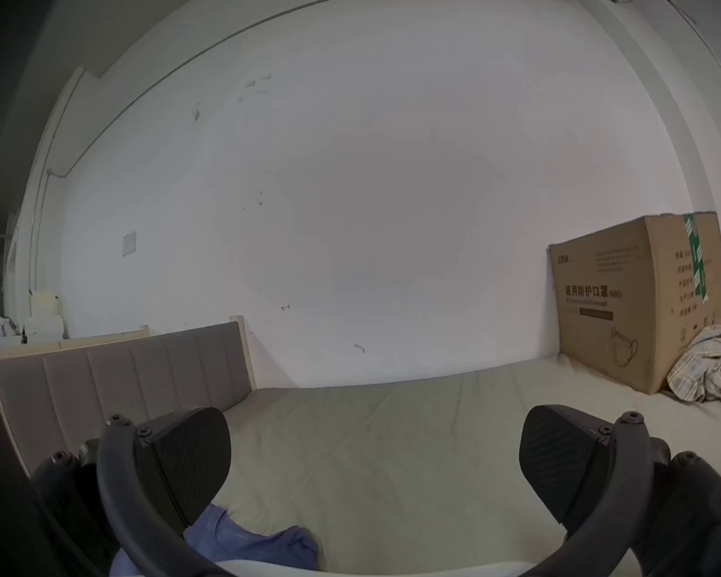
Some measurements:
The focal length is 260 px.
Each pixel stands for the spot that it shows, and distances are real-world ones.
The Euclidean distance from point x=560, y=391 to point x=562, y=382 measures 7.3 cm.
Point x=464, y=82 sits 103.5 cm from the camera.
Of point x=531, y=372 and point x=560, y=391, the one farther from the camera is point x=531, y=372.
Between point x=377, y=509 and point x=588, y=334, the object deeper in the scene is point x=588, y=334.
